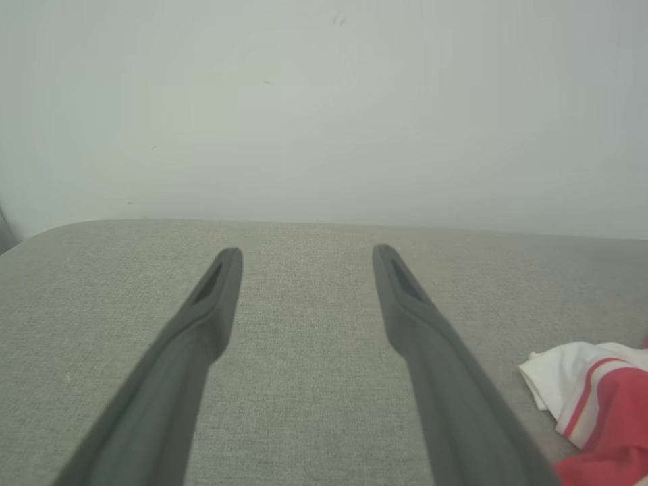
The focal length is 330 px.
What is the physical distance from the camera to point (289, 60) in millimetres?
502

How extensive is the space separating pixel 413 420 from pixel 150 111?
0.582m

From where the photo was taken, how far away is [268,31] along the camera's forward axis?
481 millimetres

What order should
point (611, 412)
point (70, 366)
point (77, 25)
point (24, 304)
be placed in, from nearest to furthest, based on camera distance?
point (611, 412)
point (70, 366)
point (24, 304)
point (77, 25)

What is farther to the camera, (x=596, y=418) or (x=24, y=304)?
(x=24, y=304)

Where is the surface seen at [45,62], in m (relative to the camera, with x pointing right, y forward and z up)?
(-0.445, 0.492, 0.288)

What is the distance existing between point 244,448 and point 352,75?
512 mm

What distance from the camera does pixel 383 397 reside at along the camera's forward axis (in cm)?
22.4

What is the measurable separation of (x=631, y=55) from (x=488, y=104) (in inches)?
9.49

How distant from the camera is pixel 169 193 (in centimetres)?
61.5

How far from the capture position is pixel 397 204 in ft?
2.067

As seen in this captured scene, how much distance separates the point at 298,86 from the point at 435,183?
0.300 meters

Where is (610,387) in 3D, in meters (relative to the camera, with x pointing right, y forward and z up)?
(0.158, 0.178, -0.080)

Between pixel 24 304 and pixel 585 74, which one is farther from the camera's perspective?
pixel 585 74

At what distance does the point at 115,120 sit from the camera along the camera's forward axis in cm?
54.3

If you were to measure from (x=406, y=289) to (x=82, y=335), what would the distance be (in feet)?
0.913

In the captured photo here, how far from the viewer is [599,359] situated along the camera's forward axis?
19.7 centimetres

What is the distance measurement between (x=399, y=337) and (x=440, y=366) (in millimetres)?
17

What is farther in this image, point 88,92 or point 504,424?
point 88,92

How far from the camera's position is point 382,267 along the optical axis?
0.097m

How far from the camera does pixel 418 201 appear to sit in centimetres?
62.8

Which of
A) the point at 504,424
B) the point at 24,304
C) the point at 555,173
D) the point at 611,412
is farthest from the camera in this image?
the point at 555,173

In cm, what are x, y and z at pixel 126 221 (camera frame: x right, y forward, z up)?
(-26.9, 44.2, 2.9)
